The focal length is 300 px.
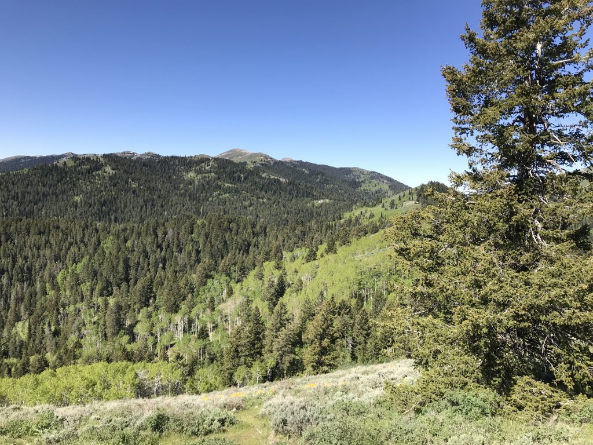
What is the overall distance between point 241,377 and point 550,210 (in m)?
63.6

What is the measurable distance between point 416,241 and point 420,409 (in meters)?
6.18

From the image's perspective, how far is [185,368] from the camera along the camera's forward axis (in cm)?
7150

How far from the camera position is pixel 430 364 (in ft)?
36.8

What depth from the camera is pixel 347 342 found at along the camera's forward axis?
227ft

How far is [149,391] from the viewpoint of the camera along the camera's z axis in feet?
198

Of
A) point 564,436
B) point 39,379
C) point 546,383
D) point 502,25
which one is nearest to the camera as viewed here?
point 564,436

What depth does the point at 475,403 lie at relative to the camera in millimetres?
9773

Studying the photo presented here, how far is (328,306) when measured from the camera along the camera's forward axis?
67812mm

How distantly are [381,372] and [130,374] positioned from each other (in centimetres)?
5143

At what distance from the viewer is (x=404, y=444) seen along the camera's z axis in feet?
28.4

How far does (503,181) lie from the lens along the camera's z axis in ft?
34.5

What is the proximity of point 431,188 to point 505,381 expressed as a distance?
7.32 metres

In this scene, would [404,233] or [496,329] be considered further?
[404,233]

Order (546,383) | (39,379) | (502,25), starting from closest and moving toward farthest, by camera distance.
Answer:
(546,383), (502,25), (39,379)

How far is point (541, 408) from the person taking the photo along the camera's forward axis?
28.6 feet

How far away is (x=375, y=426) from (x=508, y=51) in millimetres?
13896

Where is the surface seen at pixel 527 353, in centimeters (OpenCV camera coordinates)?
(762, 433, 995)

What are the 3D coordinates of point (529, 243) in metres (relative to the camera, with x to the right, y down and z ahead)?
(7.78, 0.71, 10.05)

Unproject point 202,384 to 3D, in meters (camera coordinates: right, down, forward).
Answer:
(-20.59, 35.41, 65.88)

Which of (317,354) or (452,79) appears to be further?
(317,354)

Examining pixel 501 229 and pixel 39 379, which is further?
pixel 39 379

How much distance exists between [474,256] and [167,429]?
13712 mm
